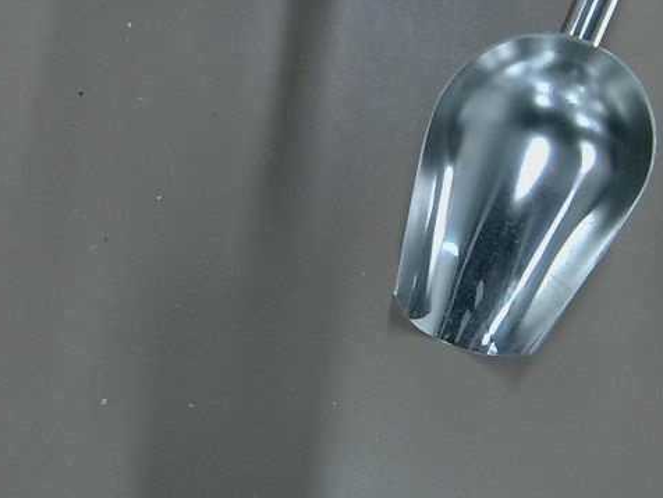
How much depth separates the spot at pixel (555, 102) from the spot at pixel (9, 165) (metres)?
Around 0.050 m
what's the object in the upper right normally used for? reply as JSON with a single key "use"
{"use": "scooping and transferring loose dry material such as grain, flour or ice"}
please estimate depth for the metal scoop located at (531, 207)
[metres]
Around 0.289 m
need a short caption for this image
Shiny metal scoop on a grey-brown surface
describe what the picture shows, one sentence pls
A shiny metal scoop lies at the right side of a plain grey-brown surface dotted with a few tiny specks, its handle running out of the top of the frame.
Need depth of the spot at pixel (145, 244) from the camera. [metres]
Around 0.327 m
